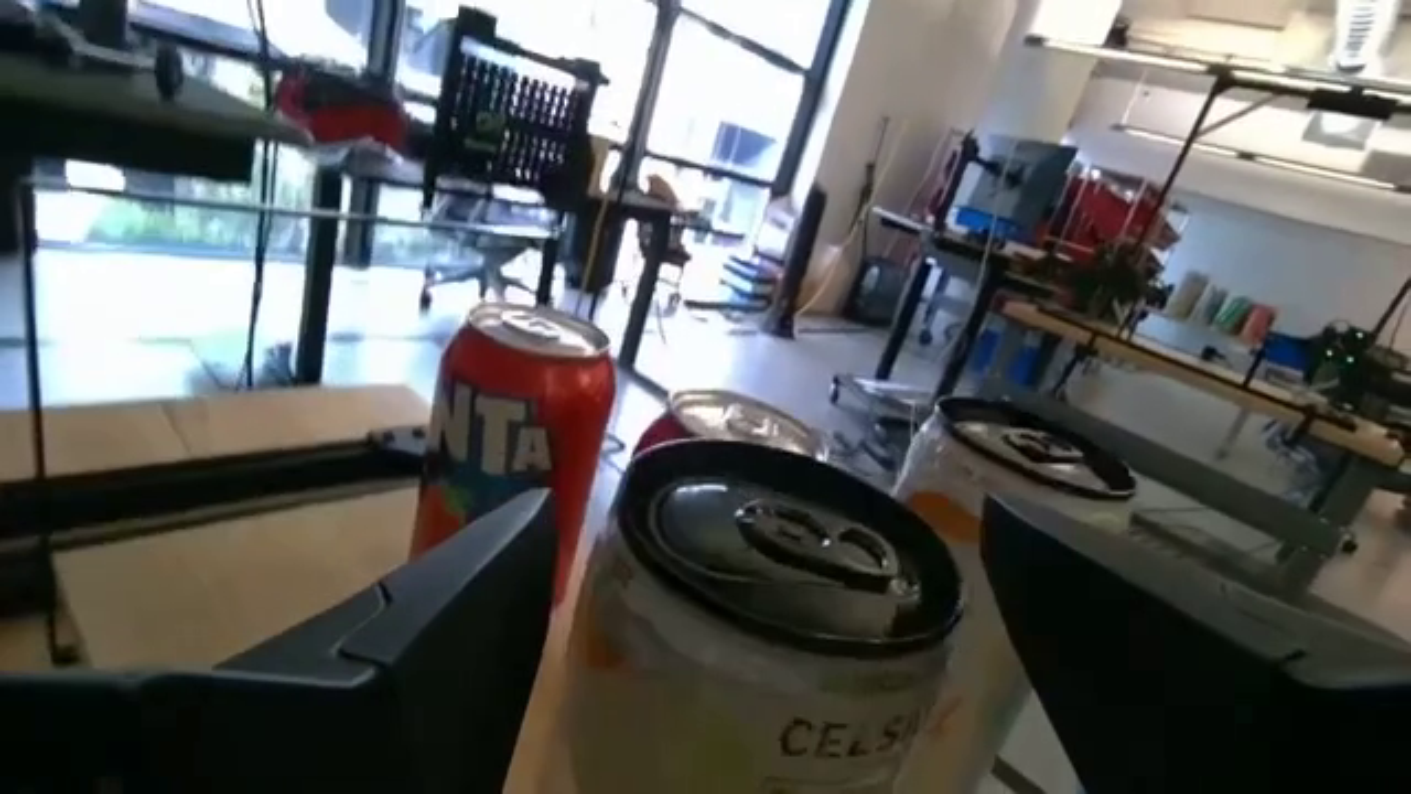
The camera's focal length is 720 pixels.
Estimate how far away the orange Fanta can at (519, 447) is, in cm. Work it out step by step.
Physical size: about 6.3 cm
Edges: (429, 425), (596, 466)
Size in pixels = sqrt((596 - 429)^2 + (466 - 425)^2) = 172 px
Distance from the camera = focal length * physical size / size in pixels = 720 * 6.3 / 172 = 26.4 cm
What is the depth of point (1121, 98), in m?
4.582
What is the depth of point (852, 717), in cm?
9.4
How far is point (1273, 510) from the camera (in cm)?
246.7
